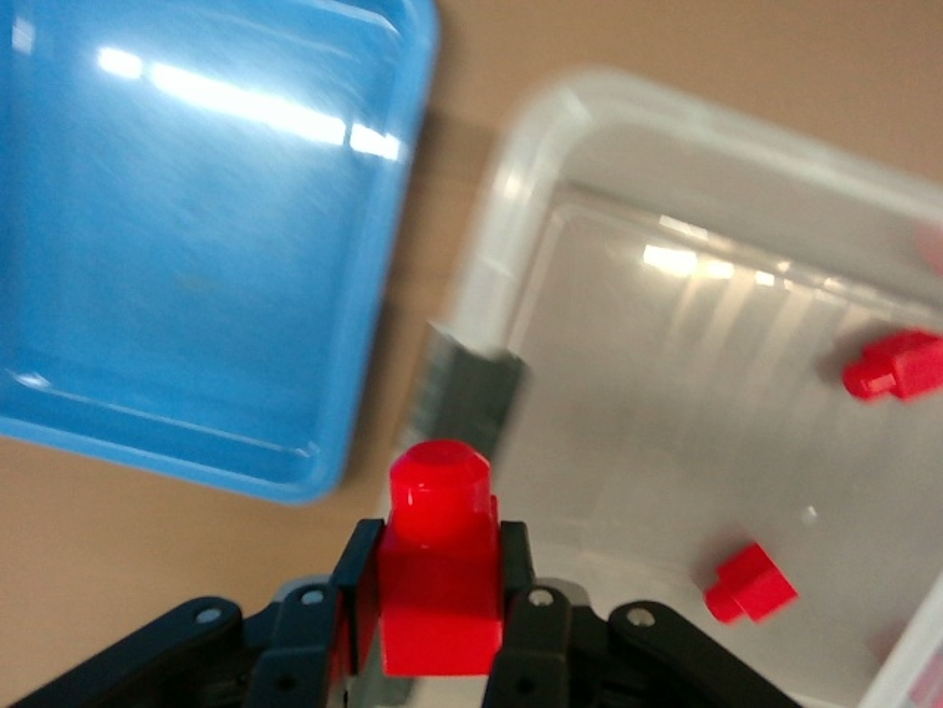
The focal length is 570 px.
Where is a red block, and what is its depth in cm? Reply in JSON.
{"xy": [439, 552], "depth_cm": 13.9}
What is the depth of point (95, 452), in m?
0.367
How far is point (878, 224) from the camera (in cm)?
22.7
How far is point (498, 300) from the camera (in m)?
0.210
